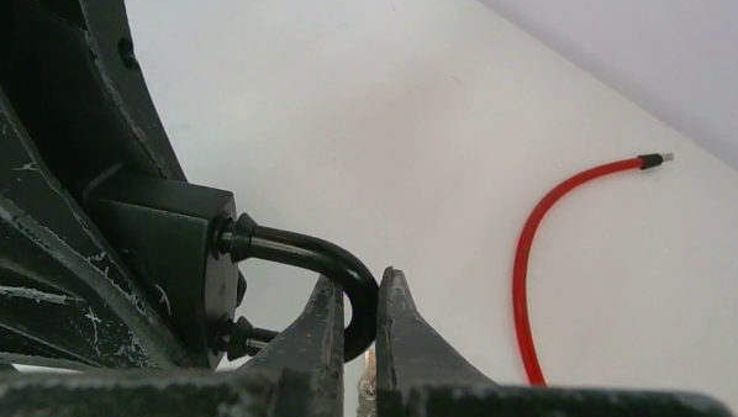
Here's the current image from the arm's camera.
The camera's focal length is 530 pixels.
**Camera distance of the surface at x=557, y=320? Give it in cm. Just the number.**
48.2

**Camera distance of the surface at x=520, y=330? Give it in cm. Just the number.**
46.2

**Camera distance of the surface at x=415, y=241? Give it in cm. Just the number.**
49.1

